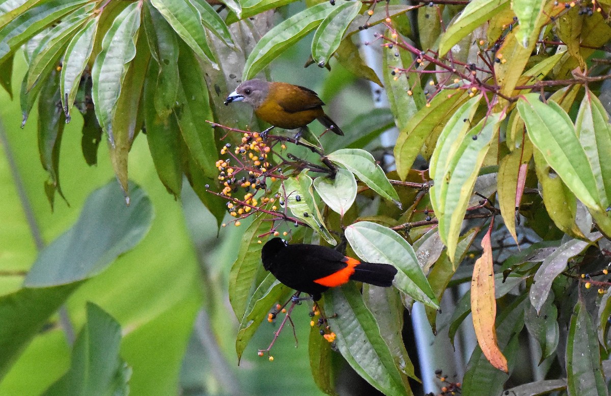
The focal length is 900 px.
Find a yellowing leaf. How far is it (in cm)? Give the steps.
Position in the image: (485, 305)
Edge pixels: (488, 228), (493, 365)
Size in the image = √((493 - 488)² + (365 - 228)²) = 137 px
Actual size ≈ 14.7 cm
Depth = focal length × actual size / size in the image = 900 × 14.7 / 137 = 96.6 cm
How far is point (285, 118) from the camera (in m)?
1.390
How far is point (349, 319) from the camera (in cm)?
104.8
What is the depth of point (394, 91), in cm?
118.6
